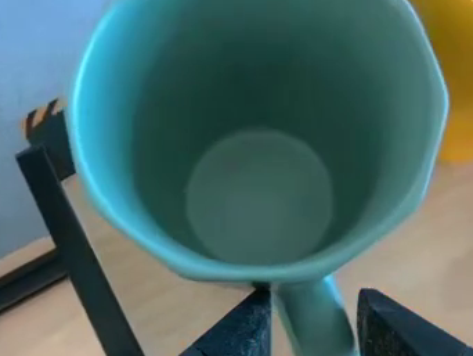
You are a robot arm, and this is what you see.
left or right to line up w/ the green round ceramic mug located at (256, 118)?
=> Left.
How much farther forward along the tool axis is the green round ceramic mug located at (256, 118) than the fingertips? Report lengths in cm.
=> 5.8 centimetres.
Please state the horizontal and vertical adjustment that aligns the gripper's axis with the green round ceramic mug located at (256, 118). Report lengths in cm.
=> Left 1.5 centimetres, up 3.8 centimetres.
